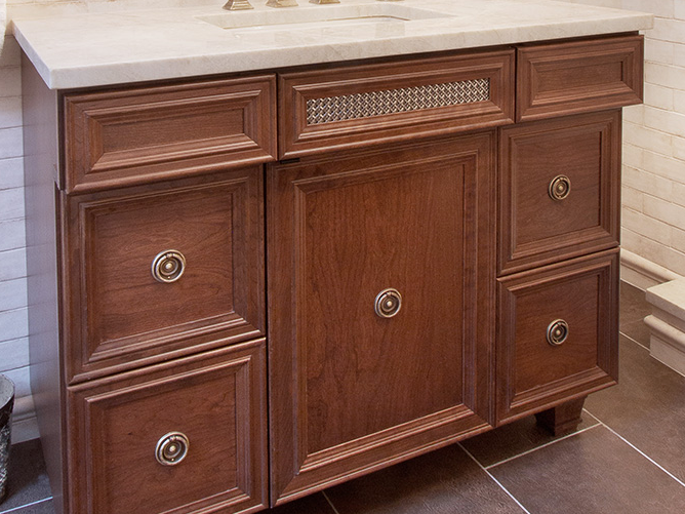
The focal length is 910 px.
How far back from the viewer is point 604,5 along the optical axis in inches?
115

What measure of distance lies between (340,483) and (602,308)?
30.0 inches

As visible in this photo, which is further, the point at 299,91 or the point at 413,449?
the point at 413,449

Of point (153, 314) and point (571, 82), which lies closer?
point (153, 314)

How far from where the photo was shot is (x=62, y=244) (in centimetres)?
153

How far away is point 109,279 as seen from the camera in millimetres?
1572

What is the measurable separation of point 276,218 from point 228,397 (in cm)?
36

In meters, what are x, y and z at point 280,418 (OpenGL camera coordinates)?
(-0.12, -0.32, -1.80)

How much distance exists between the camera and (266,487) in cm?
182

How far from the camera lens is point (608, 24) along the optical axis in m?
1.94

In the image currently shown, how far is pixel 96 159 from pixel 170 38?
13.7 inches

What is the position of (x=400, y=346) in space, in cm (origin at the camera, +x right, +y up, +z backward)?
(12, -19, -192)

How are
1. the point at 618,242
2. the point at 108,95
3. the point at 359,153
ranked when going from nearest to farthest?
the point at 108,95 → the point at 359,153 → the point at 618,242

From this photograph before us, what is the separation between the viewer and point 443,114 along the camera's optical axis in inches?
71.2

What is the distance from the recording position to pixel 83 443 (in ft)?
5.29

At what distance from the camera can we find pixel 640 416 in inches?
94.3

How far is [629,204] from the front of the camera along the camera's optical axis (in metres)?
3.16

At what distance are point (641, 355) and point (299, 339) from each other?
134cm

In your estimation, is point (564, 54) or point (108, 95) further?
point (564, 54)

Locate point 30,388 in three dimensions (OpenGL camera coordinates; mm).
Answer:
(-774, -325, -2245)

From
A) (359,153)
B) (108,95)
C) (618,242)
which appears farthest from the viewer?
(618,242)

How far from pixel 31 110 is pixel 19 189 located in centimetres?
29

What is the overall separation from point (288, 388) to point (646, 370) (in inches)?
50.5
